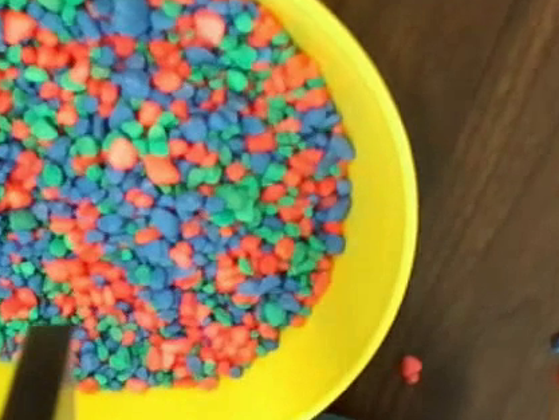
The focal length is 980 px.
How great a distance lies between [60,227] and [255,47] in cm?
8.6

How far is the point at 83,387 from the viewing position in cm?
33.0

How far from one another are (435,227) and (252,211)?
85mm

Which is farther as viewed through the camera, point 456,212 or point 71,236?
point 456,212

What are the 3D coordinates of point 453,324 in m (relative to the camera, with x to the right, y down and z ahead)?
(0.064, 0.043, 0.378)

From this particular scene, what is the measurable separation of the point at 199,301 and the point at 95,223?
45mm

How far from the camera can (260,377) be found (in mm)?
327

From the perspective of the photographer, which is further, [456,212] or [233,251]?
[456,212]

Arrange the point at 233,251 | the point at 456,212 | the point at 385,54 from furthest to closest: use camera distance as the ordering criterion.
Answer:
1. the point at 456,212
2. the point at 385,54
3. the point at 233,251

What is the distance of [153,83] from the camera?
28.6 cm

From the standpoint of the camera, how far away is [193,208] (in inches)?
11.67

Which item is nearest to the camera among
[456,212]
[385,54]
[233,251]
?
[233,251]

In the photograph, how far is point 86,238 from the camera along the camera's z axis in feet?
1.020

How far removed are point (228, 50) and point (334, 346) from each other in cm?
9.8

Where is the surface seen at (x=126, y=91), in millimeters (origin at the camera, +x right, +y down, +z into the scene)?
(-45, -35, 287)

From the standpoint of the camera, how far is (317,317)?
31.9cm

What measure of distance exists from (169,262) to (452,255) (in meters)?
0.112

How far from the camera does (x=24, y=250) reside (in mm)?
319

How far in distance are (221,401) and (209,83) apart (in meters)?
0.109

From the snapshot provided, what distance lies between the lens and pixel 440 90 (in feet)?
1.108

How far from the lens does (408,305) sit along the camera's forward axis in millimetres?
373

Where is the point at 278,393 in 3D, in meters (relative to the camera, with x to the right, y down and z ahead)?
(-0.001, 0.060, 0.319)
